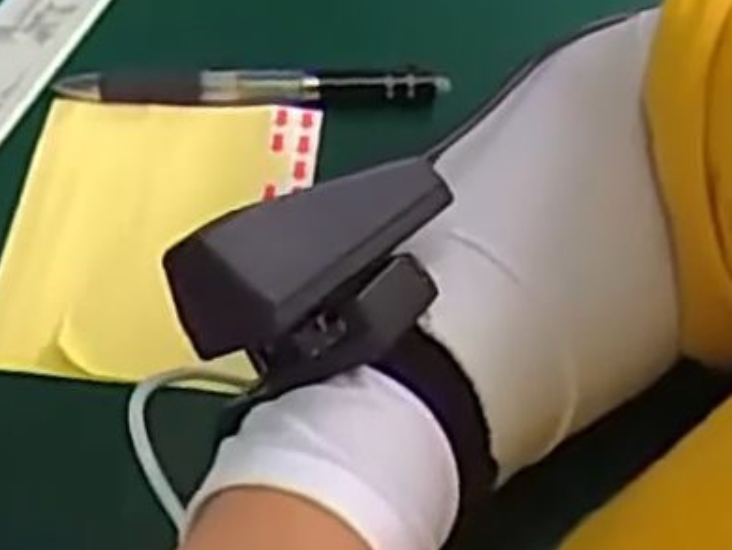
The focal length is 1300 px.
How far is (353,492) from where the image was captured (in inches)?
10.74

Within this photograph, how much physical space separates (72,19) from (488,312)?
0.249 metres

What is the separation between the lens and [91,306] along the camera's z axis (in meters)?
0.410

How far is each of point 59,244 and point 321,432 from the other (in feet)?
0.581

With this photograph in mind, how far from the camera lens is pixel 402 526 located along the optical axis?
0.275 metres

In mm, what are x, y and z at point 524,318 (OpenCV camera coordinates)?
(38, 10, 330)

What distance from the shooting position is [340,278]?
28.7cm

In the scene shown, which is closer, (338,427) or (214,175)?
(338,427)

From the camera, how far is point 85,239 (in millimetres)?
426

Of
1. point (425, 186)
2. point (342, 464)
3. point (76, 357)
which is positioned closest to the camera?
point (342, 464)

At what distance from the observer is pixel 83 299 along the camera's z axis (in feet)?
1.353

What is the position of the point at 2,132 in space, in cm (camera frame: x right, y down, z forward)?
(-13.2, -5.2, 46.2)

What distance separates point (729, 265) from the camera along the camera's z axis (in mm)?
334

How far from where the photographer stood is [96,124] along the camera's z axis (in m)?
0.459

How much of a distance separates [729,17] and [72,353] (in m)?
0.210

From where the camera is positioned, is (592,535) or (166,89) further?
(166,89)

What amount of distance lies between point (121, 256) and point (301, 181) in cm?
6.9

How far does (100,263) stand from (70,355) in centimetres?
3.8

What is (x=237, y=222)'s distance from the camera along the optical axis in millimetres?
289

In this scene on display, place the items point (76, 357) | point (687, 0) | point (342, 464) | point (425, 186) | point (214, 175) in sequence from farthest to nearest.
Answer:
point (214, 175), point (76, 357), point (687, 0), point (425, 186), point (342, 464)

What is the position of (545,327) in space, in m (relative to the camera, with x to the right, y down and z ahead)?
(0.044, 0.013, 0.334)

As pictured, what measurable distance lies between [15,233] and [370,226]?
6.93 inches

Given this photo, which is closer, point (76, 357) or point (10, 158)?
point (76, 357)
